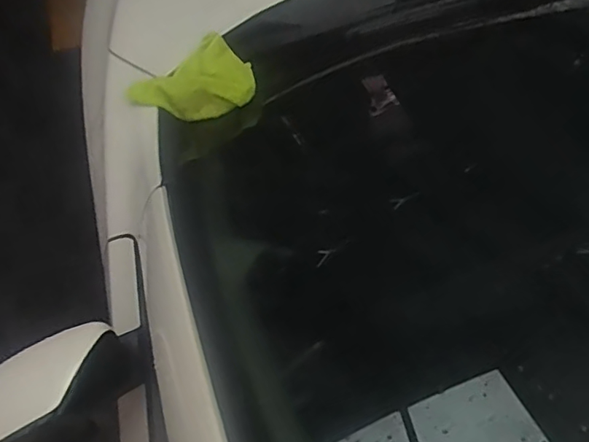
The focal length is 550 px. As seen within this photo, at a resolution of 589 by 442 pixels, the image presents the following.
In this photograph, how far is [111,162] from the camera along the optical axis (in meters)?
0.90

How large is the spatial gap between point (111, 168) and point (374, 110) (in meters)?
1.81

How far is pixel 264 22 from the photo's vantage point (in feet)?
3.40

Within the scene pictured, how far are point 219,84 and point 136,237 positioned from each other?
26.5 cm

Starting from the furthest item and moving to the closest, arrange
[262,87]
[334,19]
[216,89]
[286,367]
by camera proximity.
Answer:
[286,367]
[334,19]
[262,87]
[216,89]

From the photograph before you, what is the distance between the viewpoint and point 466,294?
1883mm

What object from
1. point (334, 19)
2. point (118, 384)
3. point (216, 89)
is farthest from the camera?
point (334, 19)

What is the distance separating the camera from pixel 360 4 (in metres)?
1.09

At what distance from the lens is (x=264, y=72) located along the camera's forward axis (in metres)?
0.96

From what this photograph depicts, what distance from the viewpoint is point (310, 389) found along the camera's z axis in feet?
6.46

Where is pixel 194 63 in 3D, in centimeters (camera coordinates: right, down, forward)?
(-16.2, -25.3, 88.0)

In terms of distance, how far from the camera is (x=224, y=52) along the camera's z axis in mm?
905

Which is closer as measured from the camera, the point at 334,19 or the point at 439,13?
the point at 439,13

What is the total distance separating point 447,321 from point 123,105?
54.20 inches

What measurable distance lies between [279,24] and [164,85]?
0.954 feet

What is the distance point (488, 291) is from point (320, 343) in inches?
24.62

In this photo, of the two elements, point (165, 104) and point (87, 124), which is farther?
point (87, 124)

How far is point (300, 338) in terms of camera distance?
2245 millimetres

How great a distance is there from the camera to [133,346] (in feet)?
2.39

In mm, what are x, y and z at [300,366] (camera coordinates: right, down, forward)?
(23, 542, 2040)

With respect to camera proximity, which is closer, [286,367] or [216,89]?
[216,89]

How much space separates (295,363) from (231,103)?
4.555 feet

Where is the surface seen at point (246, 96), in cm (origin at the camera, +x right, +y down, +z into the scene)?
(-7.6, -19.8, 87.0)
